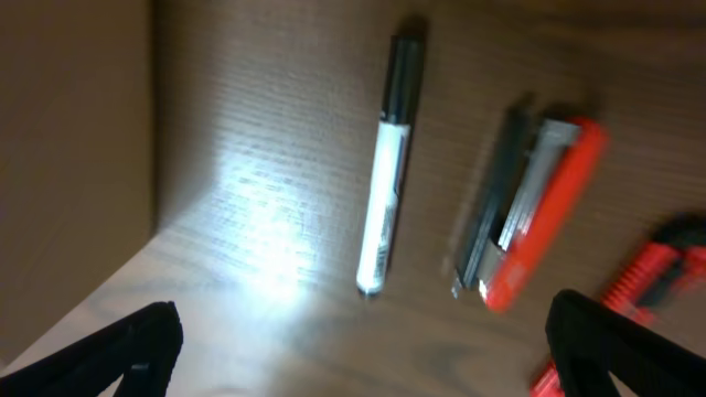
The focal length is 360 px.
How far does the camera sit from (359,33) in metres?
0.165

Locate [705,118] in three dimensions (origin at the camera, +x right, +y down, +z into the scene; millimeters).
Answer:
(167, -37, 167)

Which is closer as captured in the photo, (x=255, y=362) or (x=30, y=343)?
(x=30, y=343)

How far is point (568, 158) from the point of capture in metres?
0.161

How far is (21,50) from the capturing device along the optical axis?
10.9cm

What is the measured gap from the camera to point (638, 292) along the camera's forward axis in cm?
19.3

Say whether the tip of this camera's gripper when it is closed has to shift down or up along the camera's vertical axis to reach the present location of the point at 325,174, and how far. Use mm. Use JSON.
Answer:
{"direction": "up", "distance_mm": 47}

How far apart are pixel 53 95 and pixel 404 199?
6.10 inches

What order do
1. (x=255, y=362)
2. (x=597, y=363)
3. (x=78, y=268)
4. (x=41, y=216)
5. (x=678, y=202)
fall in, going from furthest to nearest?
(x=255, y=362), (x=678, y=202), (x=78, y=268), (x=41, y=216), (x=597, y=363)

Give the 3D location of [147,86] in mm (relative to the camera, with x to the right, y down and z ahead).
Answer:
(-101, -55, 177)

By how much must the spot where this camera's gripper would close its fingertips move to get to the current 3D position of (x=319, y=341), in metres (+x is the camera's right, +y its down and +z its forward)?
(-0.020, 0.061, 0.143)

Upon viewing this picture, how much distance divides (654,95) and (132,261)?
298mm

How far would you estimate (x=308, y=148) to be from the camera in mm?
187

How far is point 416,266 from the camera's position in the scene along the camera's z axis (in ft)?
0.687

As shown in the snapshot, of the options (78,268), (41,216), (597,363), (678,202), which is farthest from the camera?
(678,202)

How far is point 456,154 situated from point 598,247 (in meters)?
0.097

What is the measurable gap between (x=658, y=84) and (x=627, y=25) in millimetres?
32

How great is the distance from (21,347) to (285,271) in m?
0.120

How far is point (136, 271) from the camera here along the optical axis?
8.92 inches

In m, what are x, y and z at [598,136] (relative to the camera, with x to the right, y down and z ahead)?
(0.110, -0.027, 0.157)

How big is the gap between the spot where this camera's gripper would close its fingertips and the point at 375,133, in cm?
11.0

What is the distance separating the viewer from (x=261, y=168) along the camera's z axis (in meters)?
0.193

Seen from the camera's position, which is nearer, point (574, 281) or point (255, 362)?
point (574, 281)

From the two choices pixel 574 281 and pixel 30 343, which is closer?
pixel 30 343

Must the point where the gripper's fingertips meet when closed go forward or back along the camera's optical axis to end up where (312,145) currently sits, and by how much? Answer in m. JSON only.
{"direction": "forward", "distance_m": 0.092}

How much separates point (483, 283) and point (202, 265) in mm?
166

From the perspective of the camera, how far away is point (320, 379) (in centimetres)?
25.1
